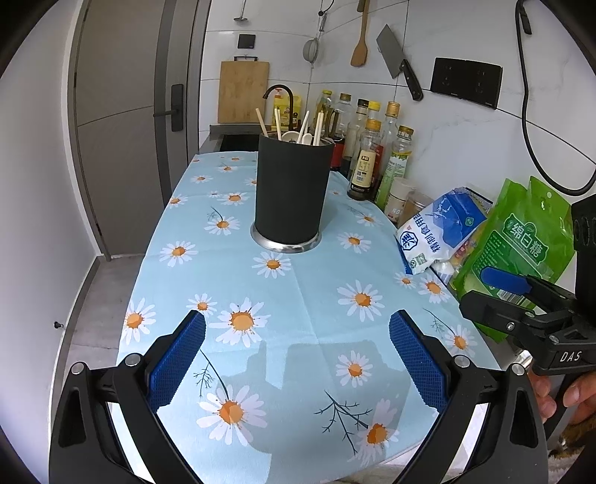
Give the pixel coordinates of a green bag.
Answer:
[522, 250]

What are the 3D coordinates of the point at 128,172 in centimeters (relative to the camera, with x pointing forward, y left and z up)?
(108.3, 106.3, 47.9)

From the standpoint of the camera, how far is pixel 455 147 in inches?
13.27

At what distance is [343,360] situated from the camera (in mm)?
219

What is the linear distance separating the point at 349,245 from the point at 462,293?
0.21 m

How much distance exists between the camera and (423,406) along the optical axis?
173mm

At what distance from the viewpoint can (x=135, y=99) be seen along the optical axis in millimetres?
833

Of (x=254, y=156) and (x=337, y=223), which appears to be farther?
(x=254, y=156)

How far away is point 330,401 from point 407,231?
1.034 feet

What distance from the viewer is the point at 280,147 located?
26.6 cm

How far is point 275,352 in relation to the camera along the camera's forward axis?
220mm

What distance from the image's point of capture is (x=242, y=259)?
12.79 inches

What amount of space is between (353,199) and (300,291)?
334 millimetres

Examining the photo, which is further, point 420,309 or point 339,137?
point 339,137

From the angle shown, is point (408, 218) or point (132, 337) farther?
point (408, 218)

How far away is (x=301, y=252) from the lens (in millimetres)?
355

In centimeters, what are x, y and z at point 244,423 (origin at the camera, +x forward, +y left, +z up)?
(15.5, 4.8, -15.3)

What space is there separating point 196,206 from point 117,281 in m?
1.40
